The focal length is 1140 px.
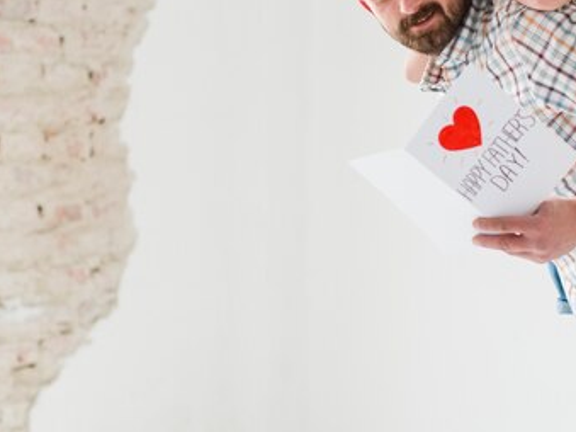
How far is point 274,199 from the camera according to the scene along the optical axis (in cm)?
324

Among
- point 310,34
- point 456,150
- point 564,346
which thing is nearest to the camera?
point 456,150

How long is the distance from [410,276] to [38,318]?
940 millimetres

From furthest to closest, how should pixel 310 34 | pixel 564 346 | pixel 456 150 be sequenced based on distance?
pixel 310 34 > pixel 564 346 > pixel 456 150

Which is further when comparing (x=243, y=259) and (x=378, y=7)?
(x=243, y=259)

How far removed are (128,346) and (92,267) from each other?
0.81ft

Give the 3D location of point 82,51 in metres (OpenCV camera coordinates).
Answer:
(-0.49, -0.39, 2.76)

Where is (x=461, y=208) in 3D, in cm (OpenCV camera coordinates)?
(23, -1, 149)

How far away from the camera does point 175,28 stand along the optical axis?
300 cm

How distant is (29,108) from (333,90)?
0.85 m

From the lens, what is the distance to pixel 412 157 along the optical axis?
4.69 ft

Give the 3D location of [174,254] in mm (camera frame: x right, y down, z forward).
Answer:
(-302, 101, 3070)

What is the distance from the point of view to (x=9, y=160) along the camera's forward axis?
2.64 metres

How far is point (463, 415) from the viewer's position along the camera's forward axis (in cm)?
289

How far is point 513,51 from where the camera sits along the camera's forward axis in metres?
1.45

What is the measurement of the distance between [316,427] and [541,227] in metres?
2.04

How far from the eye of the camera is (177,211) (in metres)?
3.07

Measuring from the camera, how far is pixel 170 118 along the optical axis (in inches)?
119

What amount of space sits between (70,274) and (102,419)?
0.40 m

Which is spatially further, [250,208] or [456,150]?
[250,208]

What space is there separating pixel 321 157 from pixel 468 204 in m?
1.73

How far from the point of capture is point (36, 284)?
2.74 meters

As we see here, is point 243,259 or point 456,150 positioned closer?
point 456,150
